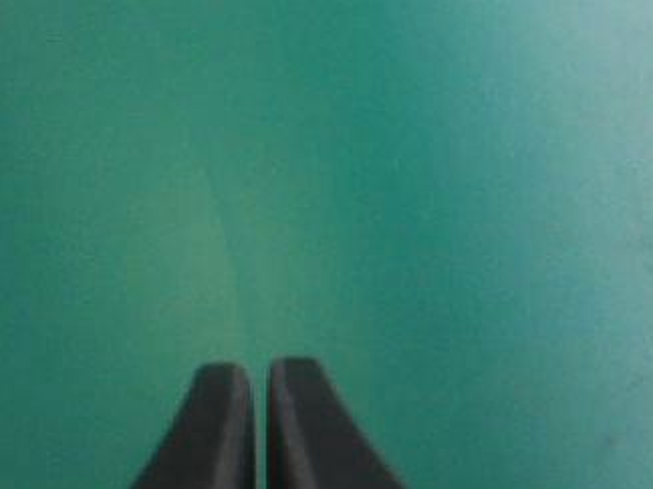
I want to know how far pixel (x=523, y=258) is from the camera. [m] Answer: Its depth is about 0.383 m.
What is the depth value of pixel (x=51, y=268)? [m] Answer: Depth: 0.461 m.
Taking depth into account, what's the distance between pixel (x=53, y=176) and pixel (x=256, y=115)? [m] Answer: It's about 0.111 m.
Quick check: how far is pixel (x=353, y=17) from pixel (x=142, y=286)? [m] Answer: About 0.159 m, straight-line.
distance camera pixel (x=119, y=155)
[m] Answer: Maybe 0.477 m.
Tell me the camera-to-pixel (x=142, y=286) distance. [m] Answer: Looks like 0.438 m.
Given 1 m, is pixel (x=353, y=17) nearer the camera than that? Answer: yes
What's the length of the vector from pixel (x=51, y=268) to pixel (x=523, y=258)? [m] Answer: Roughly 0.217 m.
